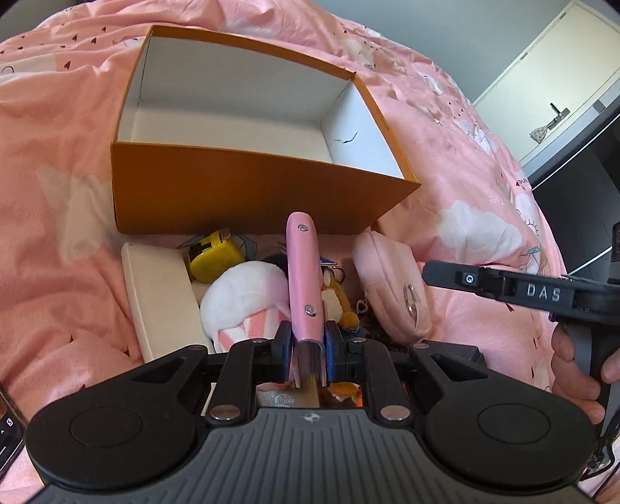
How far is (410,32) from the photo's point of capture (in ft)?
5.050

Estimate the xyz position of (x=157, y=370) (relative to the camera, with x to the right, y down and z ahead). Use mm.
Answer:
(-45, 33, 72)

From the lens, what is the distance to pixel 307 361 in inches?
5.26

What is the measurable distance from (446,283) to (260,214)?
17.5 centimetres

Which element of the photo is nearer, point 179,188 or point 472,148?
point 179,188

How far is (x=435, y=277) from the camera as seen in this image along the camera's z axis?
0.607 ft

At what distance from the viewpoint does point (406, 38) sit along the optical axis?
1592 millimetres

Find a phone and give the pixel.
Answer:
[8, 427]

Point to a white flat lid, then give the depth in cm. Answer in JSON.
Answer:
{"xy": [159, 295], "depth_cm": 20.2}

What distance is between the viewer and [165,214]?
0.221m

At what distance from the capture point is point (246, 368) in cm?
8.0

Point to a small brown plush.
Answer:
[333, 302]

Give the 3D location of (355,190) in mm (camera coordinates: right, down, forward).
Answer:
(42, -66, 270)

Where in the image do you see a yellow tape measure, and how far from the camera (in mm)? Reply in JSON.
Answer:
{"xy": [215, 258], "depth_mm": 243}

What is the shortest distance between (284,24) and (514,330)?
72.8 centimetres

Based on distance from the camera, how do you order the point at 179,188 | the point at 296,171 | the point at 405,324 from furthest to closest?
the point at 405,324
the point at 296,171
the point at 179,188

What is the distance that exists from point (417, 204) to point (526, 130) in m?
2.179

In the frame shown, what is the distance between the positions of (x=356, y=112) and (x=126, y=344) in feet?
1.292

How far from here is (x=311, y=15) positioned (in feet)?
1.735

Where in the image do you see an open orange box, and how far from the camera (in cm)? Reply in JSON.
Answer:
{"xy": [248, 194], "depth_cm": 23.1}

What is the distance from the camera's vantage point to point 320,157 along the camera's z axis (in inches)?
16.19

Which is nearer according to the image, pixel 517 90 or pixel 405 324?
pixel 405 324

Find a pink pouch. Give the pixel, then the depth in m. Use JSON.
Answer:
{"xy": [391, 287], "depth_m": 0.266}
